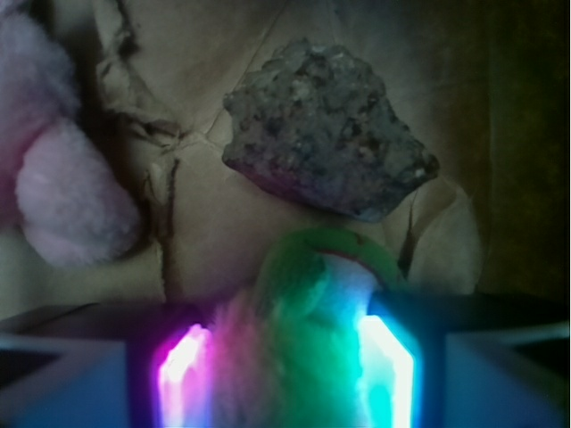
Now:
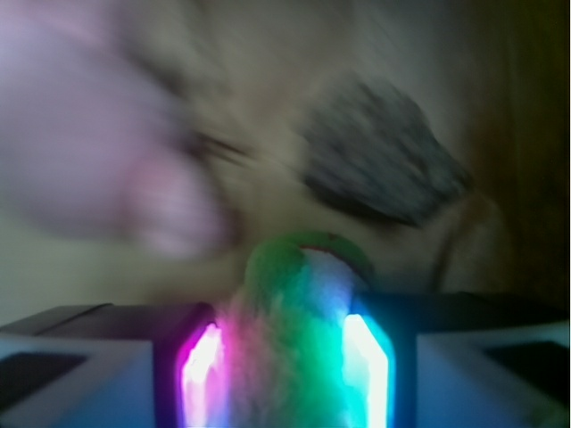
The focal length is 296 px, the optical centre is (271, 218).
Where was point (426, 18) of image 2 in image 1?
out of view
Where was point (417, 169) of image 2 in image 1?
[368, 147]
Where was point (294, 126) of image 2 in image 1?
[213, 94]
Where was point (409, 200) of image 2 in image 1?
[357, 190]
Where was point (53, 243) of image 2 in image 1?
out of view
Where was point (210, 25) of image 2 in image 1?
out of view
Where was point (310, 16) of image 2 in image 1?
out of view
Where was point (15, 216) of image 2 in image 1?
out of view
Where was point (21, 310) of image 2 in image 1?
out of view
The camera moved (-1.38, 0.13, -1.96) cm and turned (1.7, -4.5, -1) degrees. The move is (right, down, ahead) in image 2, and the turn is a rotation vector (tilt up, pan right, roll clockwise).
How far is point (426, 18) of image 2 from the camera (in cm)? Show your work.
Same point in image 1: out of view, so can't triangulate
Estimated depth ≈ 7.6 cm
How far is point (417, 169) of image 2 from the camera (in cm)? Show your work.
Same point in image 1: (368, 147)
Lens distortion: small
With the camera's turn undone = (368, 147) rotated by (-1.7, 4.5, 1) degrees = (395, 156)
Parallax in x = 395 - 417 = -22 px
Pixels from centre = 395 - 271 = 124 px
Depth = (focal length × move right - pixels from centre × move ahead) / parallax = (296 × (-1.38) - 124 × (-1.96)) / (-22) = (-408.48 - (-243.04)) / (-22) = -165.44 / (-22) = 7.5 cm
